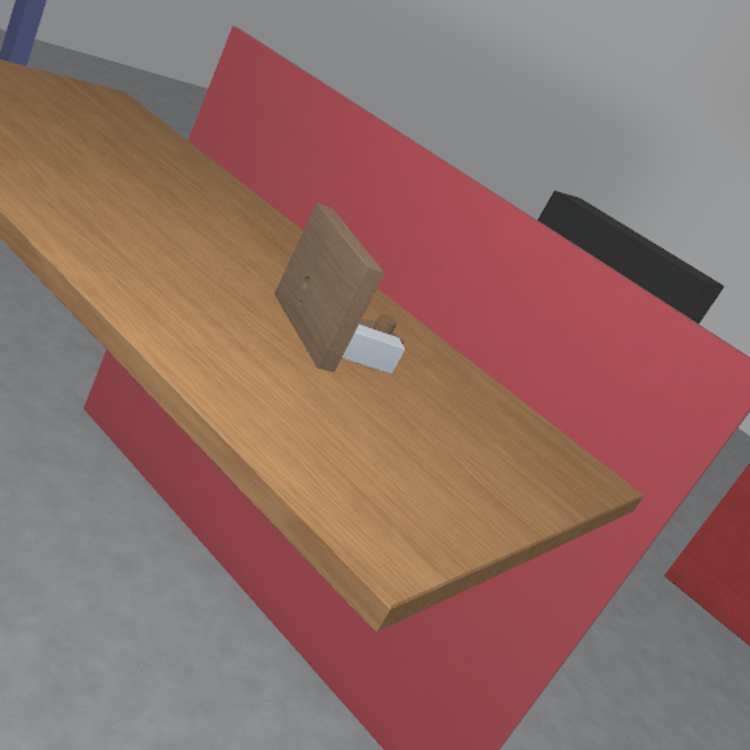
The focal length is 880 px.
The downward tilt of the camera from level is 22 degrees.
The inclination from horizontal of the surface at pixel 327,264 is 90 degrees.
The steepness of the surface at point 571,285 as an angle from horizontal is 90 degrees.
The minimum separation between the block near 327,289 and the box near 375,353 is 0.6 inches.
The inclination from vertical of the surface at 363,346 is 1 degree.
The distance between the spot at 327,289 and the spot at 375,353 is 4.3 inches.
